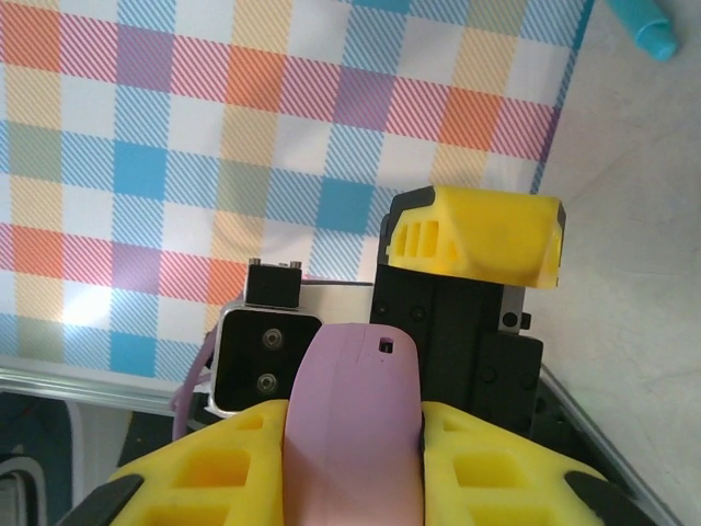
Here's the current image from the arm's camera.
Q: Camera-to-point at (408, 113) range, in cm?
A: 69.2 cm
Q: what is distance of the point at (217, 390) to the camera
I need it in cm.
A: 16.5 cm
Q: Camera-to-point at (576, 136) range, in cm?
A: 58.5 cm
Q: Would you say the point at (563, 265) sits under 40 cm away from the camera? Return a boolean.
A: false
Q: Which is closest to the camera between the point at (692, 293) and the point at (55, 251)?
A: the point at (692, 293)
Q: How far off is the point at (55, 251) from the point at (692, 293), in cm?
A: 91.1 cm
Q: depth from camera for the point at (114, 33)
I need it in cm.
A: 66.2 cm
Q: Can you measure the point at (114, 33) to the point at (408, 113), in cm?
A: 47.5 cm
